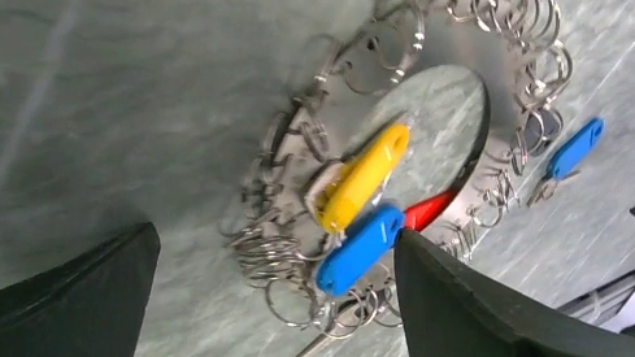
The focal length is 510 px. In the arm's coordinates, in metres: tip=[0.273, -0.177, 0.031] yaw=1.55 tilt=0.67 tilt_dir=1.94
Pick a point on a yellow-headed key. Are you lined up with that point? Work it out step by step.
Yellow-headed key: pixel (364, 174)
Spot straight below the gripper: (234, 196)
Error right in the image ≈ 0.047 m
Error up in the image ≈ -0.006 m (as if seen from straight overhead; perspective puts the point's pixel above the landing spot)
Image right, in the arm's axes = (cos(yaw), sin(yaw)) = (cos(1.55), sin(1.55)) = (0.021, 1.000)
Image up, in the arm's axes = (-sin(yaw), cos(yaw)) = (-1.000, 0.021)
Move = error right × image right + error up × image up = 0.047 × (0.021, 1.000) + (-0.006) × (-1.000, 0.021) = (0.007, 0.047) m
Goal = tip + move = (0.273, -0.177) + (0.007, 0.047) = (0.280, -0.130) m
Distance to move = √(0.007² + 0.047²) = 0.048 m
Lined up (within 0.02 m)? 0.048 ≥ 0.02, so no
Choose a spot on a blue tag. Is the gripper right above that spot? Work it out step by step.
Blue tag: pixel (373, 236)
Spot straight below the gripper: (234, 196)
Error right in the image ≈ 0.058 m
Error up in the image ≈ -0.044 m
Image right, in the arm's axes = (cos(yaw), sin(yaw)) = (cos(1.55), sin(1.55)) = (0.021, 1.000)
Image up, in the arm's axes = (-sin(yaw), cos(yaw)) = (-1.000, 0.021)
Move = error right × image right + error up × image up = 0.058 × (0.021, 1.000) + (-0.044) × (-1.000, 0.021) = (0.045, 0.057) m
Goal = tip + move = (0.273, -0.177) + (0.045, 0.057) = (0.318, -0.120) m
Distance to move = √(0.045² + 0.057²) = 0.073 m
Lined up (within 0.02 m)? 0.073 ≥ 0.02, so no
